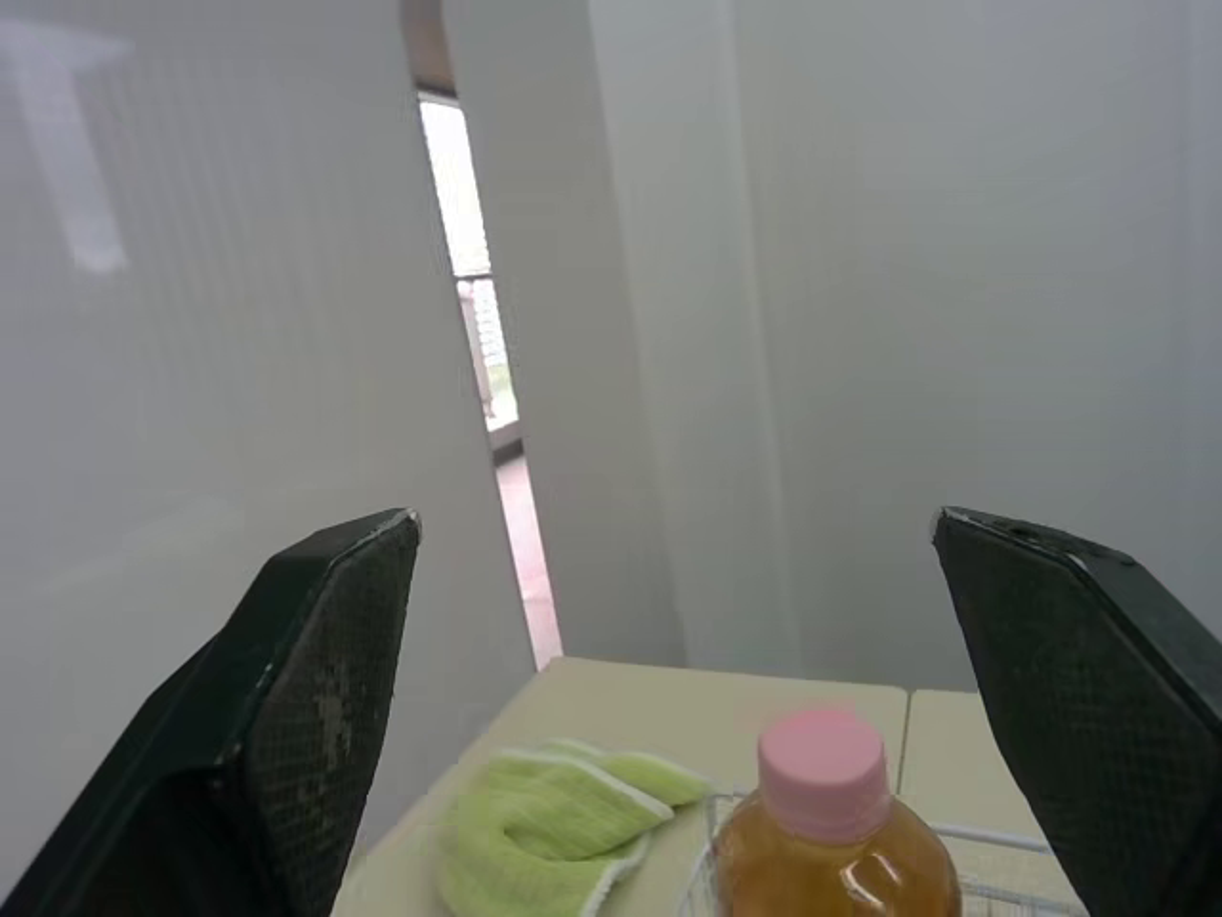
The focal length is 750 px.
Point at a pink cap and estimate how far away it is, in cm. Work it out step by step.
Location: (825, 751)
Opposite edges: (818, 709), (827, 840)
Span in pixels = sqrt((827 - 818)^2 + (840 - 709)^2) = 131 px
Physical span ≈ 3.0 cm
Distance from the camera = focal length * physical span / span in pixels = 750 * 3.0 / 131 = 17.2 cm
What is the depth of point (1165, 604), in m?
0.068
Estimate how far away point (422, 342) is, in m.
0.832
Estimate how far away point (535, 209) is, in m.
0.863
